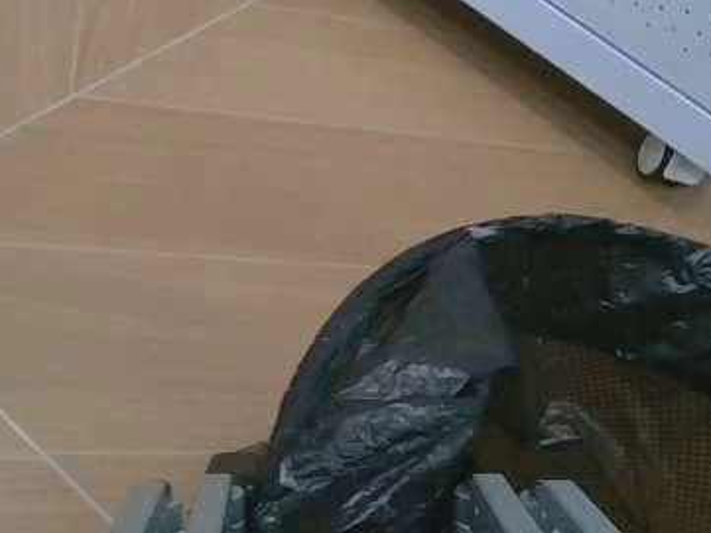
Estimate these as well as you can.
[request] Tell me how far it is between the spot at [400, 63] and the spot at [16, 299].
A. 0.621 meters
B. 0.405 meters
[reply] B
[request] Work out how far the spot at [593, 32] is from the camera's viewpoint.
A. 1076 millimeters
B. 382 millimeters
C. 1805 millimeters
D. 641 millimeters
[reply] D
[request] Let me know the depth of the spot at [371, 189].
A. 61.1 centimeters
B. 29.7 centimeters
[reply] A
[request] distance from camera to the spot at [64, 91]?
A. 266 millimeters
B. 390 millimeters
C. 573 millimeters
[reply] C
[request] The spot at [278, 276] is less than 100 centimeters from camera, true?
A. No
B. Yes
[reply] B
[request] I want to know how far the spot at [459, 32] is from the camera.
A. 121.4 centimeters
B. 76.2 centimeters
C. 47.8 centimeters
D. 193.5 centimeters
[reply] B
